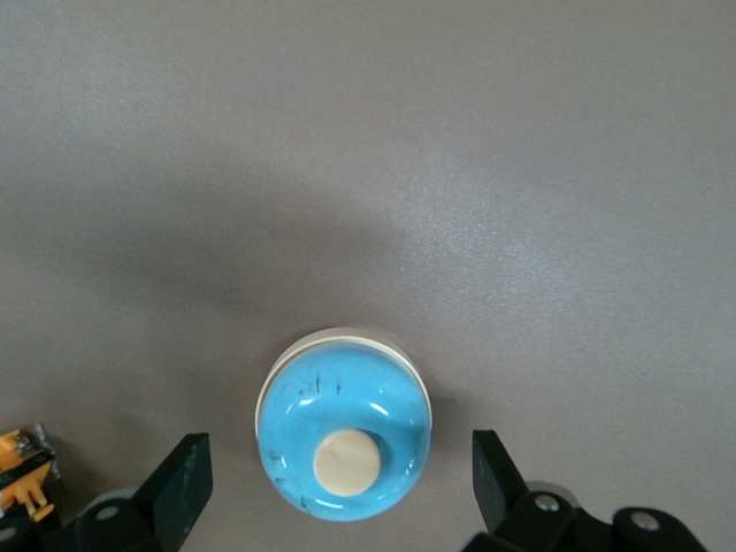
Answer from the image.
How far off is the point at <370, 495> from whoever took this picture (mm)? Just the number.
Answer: 139
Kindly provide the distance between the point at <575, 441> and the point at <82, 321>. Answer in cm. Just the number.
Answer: 19.6
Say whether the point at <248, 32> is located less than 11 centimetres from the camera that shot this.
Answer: no
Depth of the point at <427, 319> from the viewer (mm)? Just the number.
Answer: 170
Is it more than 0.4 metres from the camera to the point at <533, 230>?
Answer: no
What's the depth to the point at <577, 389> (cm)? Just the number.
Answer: 17.4
